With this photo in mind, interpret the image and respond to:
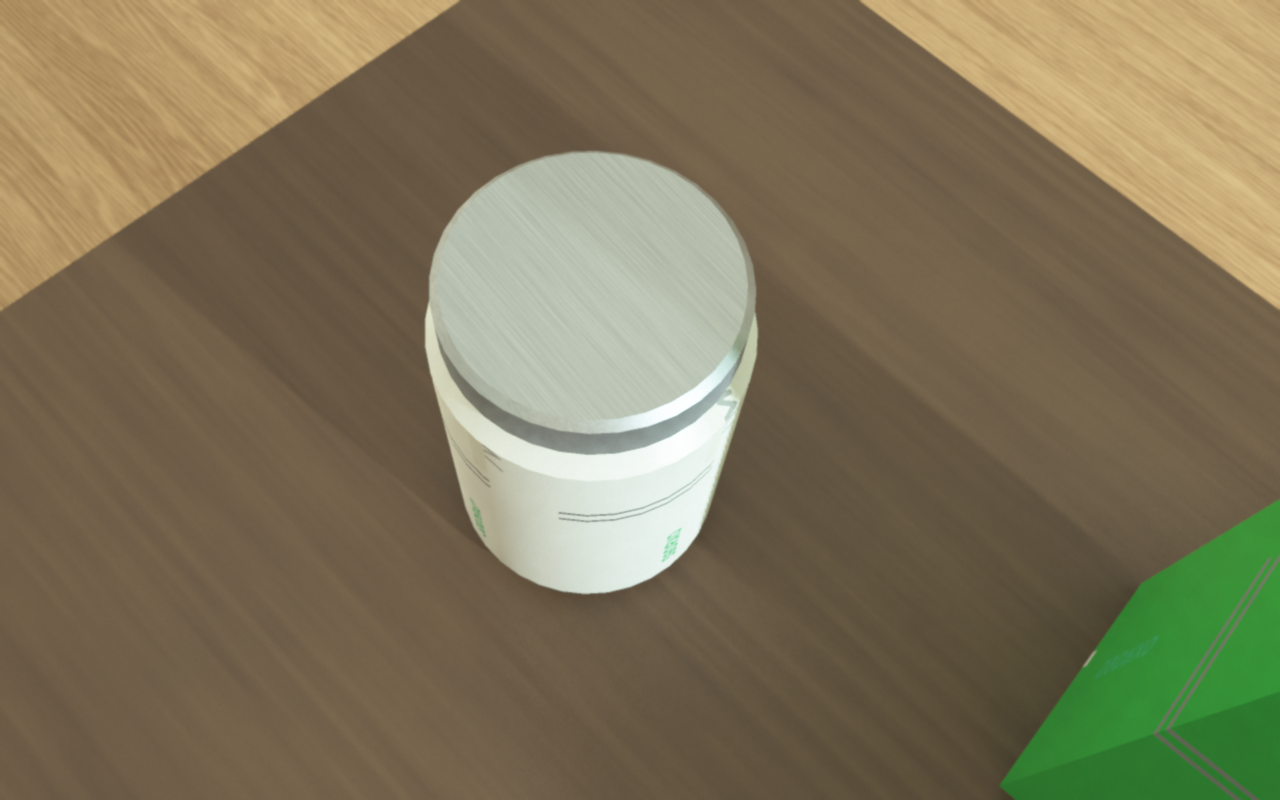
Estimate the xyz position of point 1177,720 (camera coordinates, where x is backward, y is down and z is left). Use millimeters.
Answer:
(-216, 61, -103)

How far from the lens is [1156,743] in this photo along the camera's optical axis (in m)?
0.225

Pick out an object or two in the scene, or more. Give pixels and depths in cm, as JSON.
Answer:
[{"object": "jar", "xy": [590, 363], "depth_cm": 22.5}]

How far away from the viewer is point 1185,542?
338 millimetres

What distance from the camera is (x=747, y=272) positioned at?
0.236 metres

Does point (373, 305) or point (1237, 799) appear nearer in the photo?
point (1237, 799)

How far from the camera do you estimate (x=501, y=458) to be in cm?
23.8

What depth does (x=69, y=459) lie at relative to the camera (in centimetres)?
33.0

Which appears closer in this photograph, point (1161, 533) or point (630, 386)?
point (630, 386)

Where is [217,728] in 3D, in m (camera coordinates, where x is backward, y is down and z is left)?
(-0.301, 0.087, 0.112)

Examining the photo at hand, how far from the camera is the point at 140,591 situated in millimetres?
315

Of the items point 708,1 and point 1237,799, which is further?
point 708,1

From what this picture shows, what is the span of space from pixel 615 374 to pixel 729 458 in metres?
0.123

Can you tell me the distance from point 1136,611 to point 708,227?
0.556 feet

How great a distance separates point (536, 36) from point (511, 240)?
0.645 feet

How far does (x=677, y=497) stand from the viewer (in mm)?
264

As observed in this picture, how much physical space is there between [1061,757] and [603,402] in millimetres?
145

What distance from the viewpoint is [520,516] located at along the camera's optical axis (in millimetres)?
268
